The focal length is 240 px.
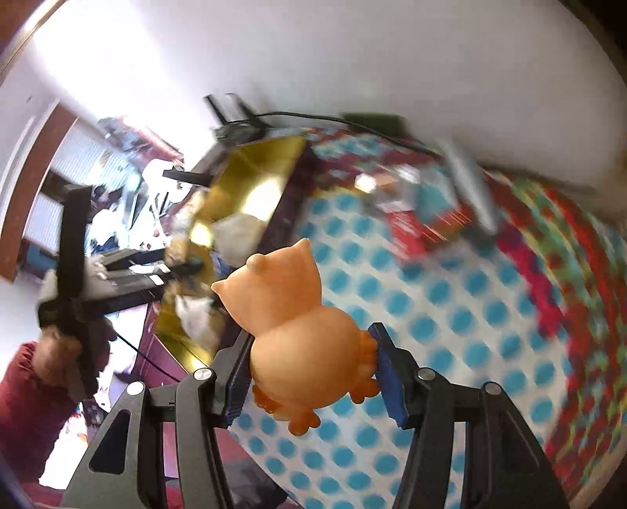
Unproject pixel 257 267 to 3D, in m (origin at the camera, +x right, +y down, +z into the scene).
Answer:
(-0.023, 0.002, 0.096)

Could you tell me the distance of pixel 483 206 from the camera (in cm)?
17.2

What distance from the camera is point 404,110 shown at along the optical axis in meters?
0.243

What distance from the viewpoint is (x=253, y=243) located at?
0.859 feet

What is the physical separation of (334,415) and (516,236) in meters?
0.252

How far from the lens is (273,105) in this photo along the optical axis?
0.379 metres

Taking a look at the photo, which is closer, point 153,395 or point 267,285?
point 153,395

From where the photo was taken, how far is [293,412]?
3.42 inches

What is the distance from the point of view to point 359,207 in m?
0.276

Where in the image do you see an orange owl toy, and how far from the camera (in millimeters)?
(298, 325), 92 millimeters

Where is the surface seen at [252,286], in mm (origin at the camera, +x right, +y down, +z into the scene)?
(-25, 10, 97)

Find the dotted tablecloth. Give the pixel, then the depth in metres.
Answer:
(451, 313), 0.187 metres

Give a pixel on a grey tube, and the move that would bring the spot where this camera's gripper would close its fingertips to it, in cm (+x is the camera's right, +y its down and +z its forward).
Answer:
(470,183), offset (14.7, -11.1, 5.3)

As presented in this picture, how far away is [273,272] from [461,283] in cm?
18.0

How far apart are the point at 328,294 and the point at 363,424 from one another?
139 millimetres

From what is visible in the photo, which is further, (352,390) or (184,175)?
(184,175)

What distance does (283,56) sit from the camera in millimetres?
253

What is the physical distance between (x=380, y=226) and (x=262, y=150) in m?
0.238

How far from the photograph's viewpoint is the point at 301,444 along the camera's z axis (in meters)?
0.199

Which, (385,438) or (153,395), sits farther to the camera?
(385,438)

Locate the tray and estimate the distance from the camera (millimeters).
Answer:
(251, 179), 411 millimeters
